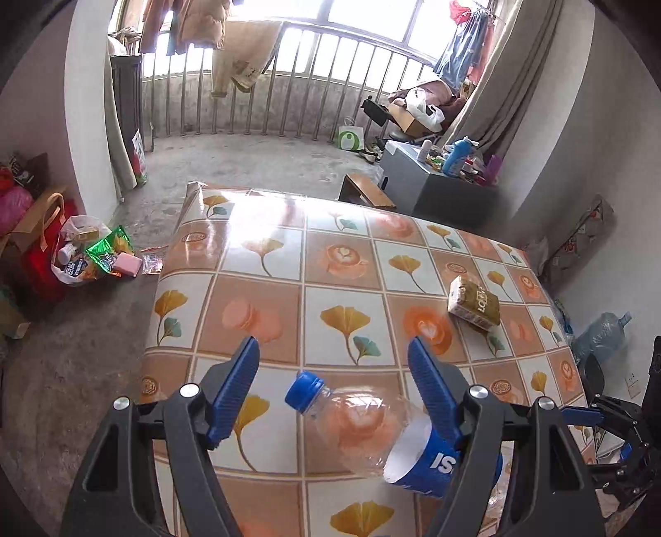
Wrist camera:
Weighing the spot at (x=438, y=215) against the spot at (x=357, y=349) for camera distance, the nearer is the spot at (x=357, y=349).
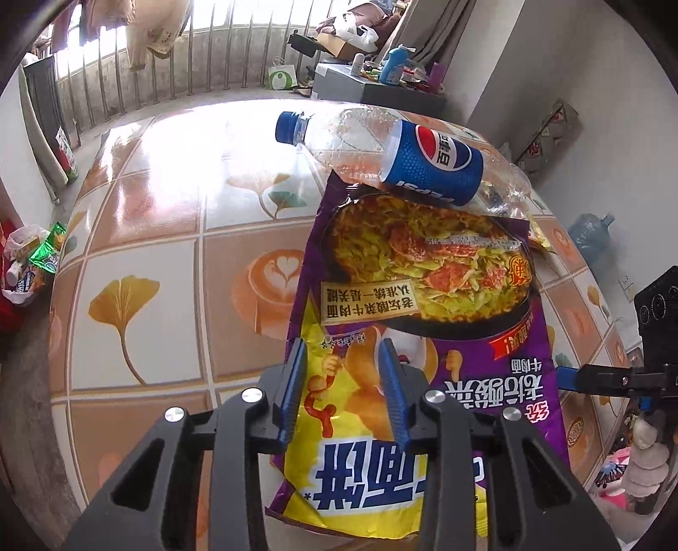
Weighing the spot at (x=326, y=410) against the spot at (x=349, y=310) for camera distance, the nearer is the spot at (x=326, y=410).
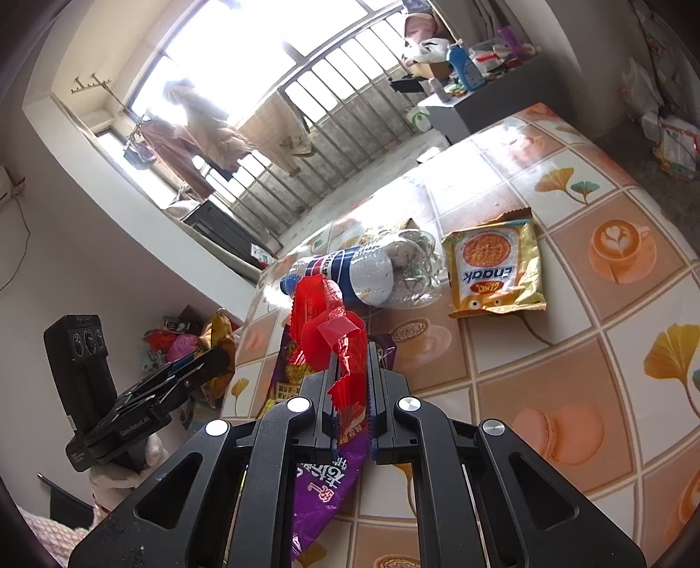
Weighing the spot at (x=355, y=195) against the spot at (x=287, y=439) for camera distance, the nearer is the spot at (x=287, y=439).
